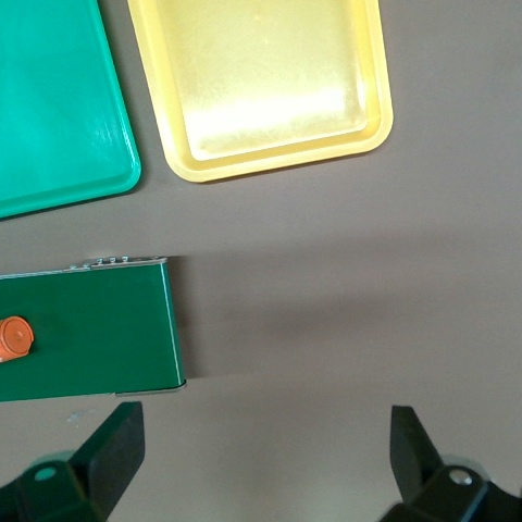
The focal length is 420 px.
What is the remaining forward travel for the fingers to reach the yellow tray @ 263,84 in centimetres?
35.2 cm

Up or down, going by the wrist camera, to point the end effector at the yellow tray @ 263,84?
Up

Identify whether the yellow tray @ 263,84 is left or right of the gripper in the image.
Left

